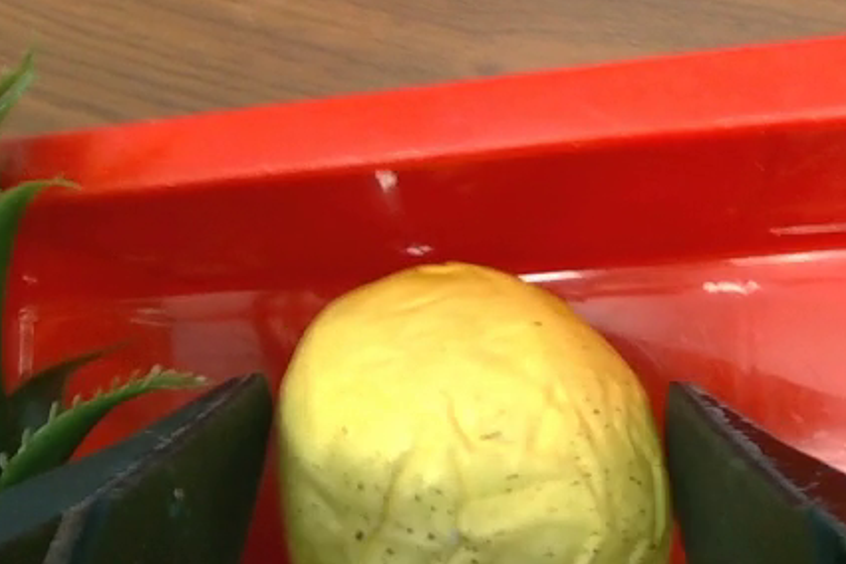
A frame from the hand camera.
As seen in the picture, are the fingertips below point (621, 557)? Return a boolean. False
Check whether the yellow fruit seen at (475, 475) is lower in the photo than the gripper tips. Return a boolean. True
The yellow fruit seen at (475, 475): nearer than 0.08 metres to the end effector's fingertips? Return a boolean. True
